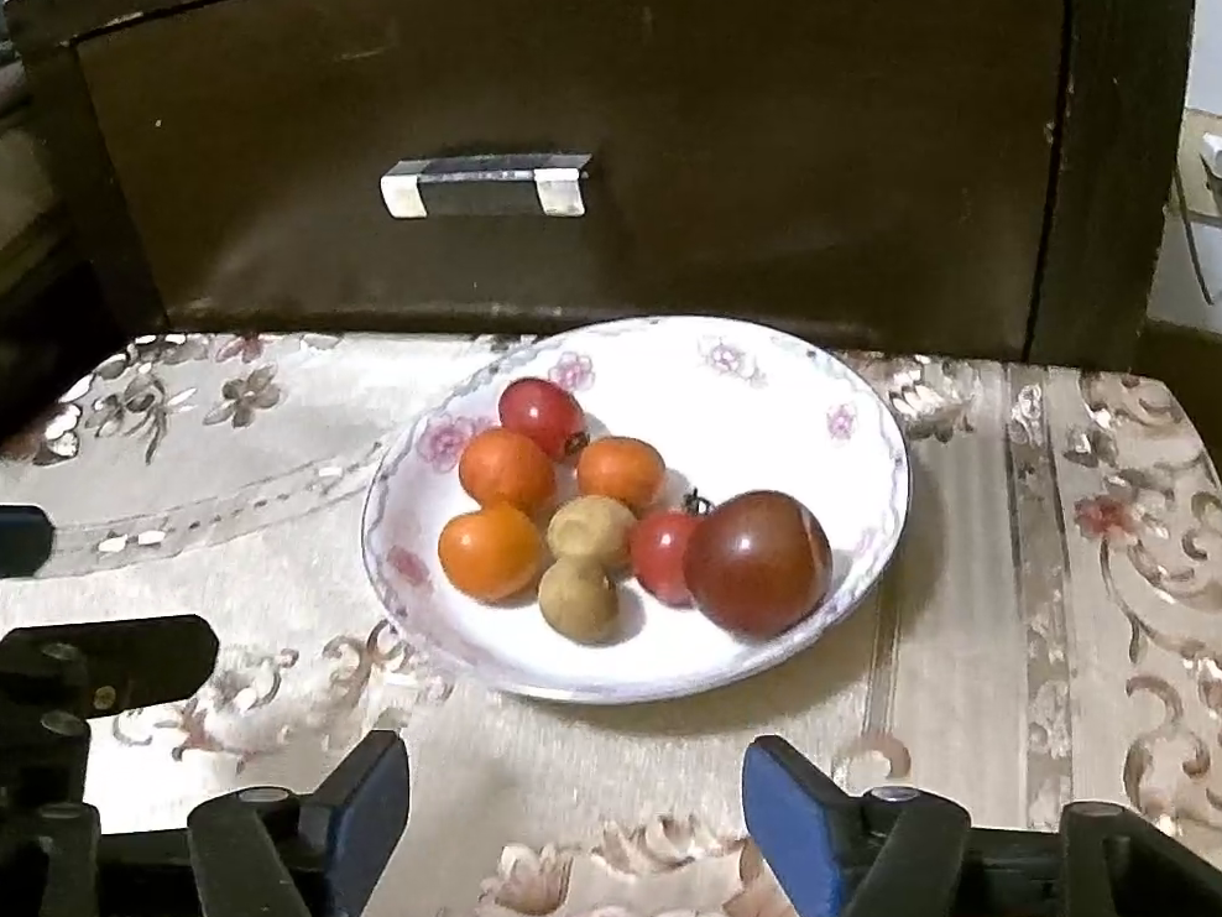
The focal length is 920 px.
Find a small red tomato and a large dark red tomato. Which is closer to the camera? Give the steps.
Small red tomato: at (662, 537), depth: about 27.8 cm
Large dark red tomato: at (758, 555), depth: about 24.4 cm
Compare the depths: 24.4 < 27.8
Answer: large dark red tomato
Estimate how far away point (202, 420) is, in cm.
42.4
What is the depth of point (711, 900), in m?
0.22
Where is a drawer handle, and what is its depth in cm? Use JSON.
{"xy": [442, 186], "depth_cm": 35.7}
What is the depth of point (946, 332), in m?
0.35
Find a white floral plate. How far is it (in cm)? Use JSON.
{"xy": [745, 410], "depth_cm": 34.2}
